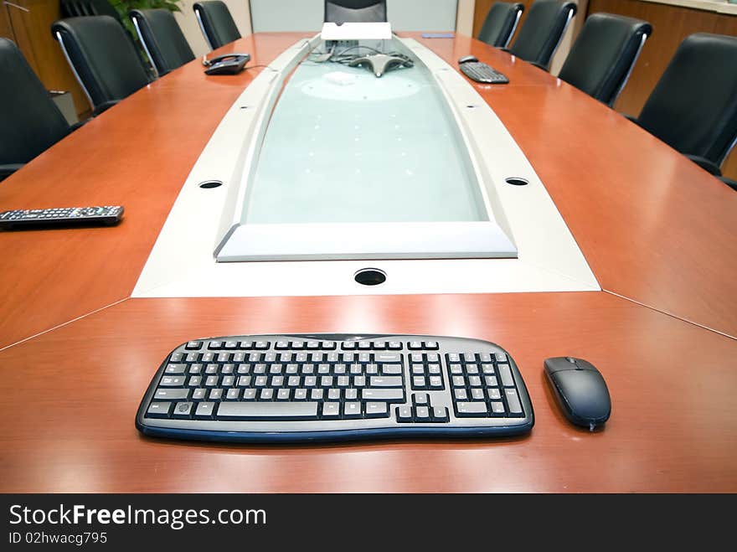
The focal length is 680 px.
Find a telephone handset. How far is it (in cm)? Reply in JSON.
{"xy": [224, 59], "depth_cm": 236.0}
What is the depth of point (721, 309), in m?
0.979
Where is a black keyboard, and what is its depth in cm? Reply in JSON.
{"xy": [333, 388], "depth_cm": 82.4}
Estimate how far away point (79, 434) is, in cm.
80.6
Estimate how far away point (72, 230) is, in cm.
116.9
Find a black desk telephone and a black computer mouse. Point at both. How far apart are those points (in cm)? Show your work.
Black desk telephone: pixel (226, 64), depth ≈ 227.4 cm
Black computer mouse: pixel (579, 391), depth ≈ 82.1 cm
Gap in the image plane ≈ 112.5 cm
Depth gap = 227.4 - 82.1 = 145.3 cm
Total distance = sqrt(gap in the image plane^2 + depth gap^2) = sqrt(112.5^2 + 145.3^2) = 183.8 cm
